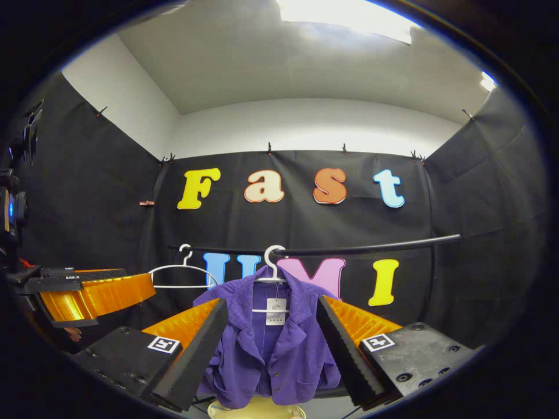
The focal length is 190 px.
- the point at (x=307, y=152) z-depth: 45.2 inches
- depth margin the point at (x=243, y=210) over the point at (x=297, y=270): 5.2 inches
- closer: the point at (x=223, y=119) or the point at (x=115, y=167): The point at (x=115, y=167)
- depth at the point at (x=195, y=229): 38.8 inches
